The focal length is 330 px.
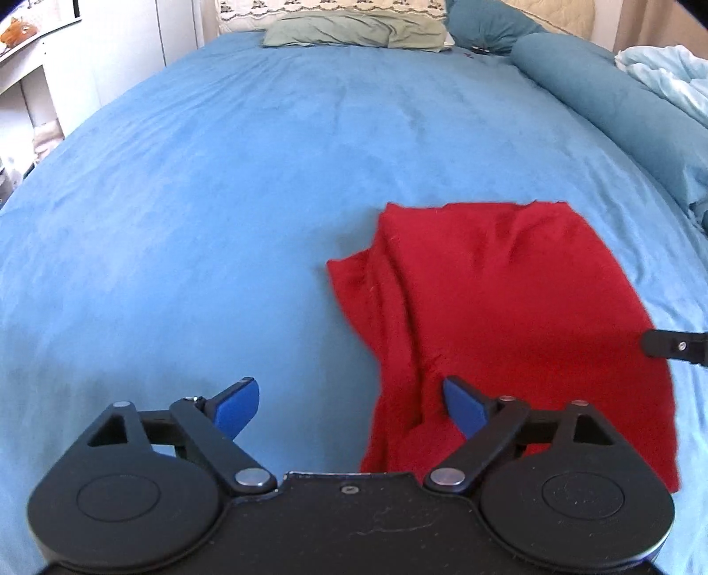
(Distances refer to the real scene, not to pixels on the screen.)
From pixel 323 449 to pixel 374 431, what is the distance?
0.095 feet

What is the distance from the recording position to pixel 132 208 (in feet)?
0.890

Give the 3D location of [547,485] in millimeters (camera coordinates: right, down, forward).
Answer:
(40, 36, 52)

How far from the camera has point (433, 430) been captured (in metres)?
0.153

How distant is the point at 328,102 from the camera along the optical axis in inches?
17.22

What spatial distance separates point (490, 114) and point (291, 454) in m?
0.584

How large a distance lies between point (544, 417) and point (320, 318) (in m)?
0.151

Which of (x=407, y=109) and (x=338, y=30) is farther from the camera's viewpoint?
(x=338, y=30)

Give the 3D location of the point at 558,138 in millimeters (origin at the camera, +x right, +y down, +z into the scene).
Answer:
(366, -308, 441)

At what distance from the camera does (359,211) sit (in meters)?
0.273

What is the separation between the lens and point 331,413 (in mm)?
175

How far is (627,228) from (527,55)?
0.842 m

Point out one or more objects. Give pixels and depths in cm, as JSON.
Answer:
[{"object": "bed", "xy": [221, 199], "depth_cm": 27.8}, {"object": "red cloth", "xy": [509, 310], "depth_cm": 19.2}]

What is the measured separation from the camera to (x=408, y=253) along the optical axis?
0.226 meters

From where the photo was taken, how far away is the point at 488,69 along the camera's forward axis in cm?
70.7

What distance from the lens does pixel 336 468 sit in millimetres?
158

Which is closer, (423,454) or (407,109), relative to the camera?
(423,454)

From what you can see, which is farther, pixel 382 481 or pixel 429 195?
pixel 429 195
